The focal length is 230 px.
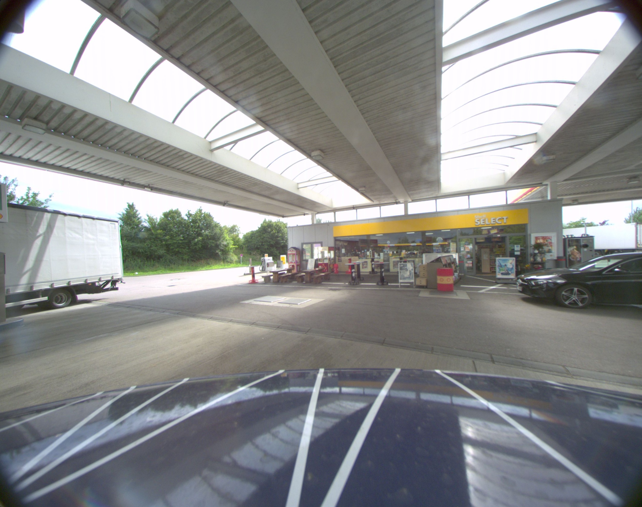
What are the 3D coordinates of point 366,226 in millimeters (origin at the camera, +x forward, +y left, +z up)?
(16122, -3147, 2102)

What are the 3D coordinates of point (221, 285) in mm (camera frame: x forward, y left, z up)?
(15446, 6919, -2004)

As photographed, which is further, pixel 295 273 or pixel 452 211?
pixel 295 273

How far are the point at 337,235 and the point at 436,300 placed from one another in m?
10.2

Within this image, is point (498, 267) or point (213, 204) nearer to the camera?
point (498, 267)

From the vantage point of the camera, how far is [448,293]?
8.56 metres

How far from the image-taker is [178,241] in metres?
28.3

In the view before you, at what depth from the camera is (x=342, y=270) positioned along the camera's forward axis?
1723 centimetres

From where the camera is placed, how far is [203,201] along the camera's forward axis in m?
13.4

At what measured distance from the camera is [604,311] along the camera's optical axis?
609 centimetres

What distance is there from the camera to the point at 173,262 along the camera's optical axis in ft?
93.1

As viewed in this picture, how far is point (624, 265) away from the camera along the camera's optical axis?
567 centimetres

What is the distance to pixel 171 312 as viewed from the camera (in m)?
7.51

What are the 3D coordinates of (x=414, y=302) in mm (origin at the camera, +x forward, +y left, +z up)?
(7690, -3140, -1572)

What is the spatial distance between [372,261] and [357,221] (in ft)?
10.6

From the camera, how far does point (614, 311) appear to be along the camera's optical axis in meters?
6.02

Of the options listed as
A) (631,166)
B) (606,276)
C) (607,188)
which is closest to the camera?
(606,276)

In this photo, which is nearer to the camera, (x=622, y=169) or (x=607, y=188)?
(x=622, y=169)

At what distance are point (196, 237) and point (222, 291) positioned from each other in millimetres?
21575

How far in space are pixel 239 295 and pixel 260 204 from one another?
633cm

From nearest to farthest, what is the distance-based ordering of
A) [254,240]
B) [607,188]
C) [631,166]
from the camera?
[631,166], [607,188], [254,240]

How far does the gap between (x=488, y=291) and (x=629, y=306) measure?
3.82 m

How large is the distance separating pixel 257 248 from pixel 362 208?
2851 cm
